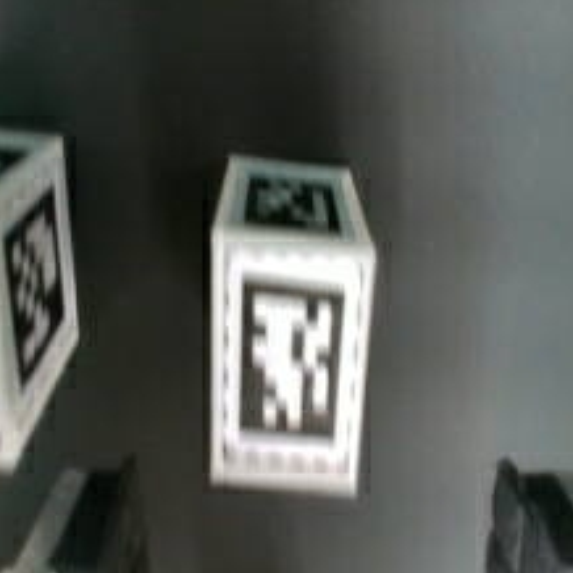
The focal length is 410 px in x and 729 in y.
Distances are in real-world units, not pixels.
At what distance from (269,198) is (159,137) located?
3.1cm

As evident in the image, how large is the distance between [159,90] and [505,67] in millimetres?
83

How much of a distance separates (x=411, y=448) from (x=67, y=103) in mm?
106

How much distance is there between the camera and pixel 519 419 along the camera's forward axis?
0.122 metres

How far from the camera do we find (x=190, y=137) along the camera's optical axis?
102mm

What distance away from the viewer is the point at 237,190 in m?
0.092

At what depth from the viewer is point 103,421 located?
120 millimetres

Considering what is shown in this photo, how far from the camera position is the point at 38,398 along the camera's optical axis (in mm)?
96

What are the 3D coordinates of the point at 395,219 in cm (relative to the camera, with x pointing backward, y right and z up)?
(-10.8, 2.8, 1.0)

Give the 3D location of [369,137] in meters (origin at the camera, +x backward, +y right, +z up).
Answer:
(-0.103, 0.021, 0.021)

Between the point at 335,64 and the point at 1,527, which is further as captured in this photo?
the point at 1,527

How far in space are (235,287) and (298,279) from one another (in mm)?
12

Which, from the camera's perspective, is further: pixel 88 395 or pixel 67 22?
pixel 88 395

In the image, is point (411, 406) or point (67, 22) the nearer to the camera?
point (67, 22)

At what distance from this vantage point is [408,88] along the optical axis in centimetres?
10.0

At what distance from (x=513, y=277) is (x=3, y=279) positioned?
4.75 inches

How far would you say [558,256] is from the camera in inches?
4.35

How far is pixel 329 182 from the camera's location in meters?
0.100

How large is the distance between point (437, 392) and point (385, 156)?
0.043m

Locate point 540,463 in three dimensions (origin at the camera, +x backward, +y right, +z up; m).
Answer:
(-0.125, 0.077, -0.030)

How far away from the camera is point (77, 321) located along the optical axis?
0.113 m
